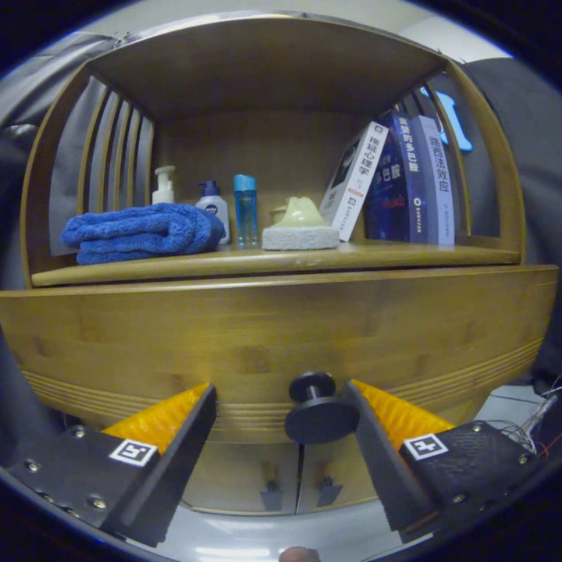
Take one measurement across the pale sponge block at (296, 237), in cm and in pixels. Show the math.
Physical span ≈ 6.8 cm
Edges: (261, 238), (339, 237)
Apparent span = √((339 - 261)² + (238 - 237)²) = 78 px
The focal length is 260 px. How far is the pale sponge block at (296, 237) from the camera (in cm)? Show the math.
Depth = focal length × physical span / apparent span = 260 × 6.8 / 78 = 22.7 cm
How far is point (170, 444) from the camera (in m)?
0.08
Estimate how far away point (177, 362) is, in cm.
14.1
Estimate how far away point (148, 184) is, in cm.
43.9
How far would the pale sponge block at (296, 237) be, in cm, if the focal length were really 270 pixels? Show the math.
Depth = focal length × physical span / apparent span = 270 × 6.8 / 78 = 23.5 cm
